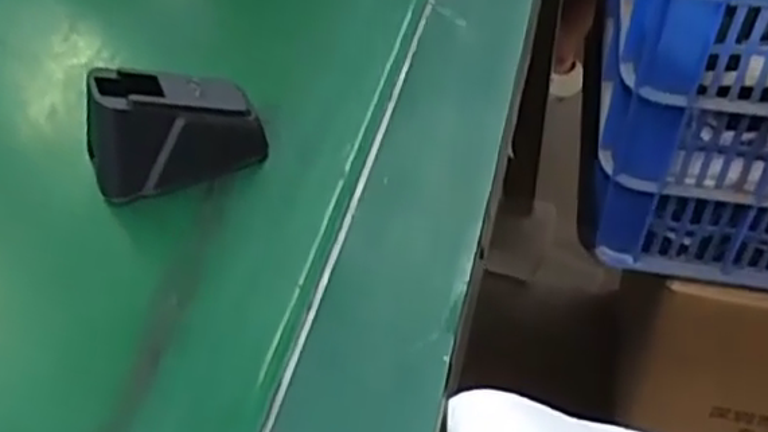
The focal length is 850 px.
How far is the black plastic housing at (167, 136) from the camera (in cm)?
34.4
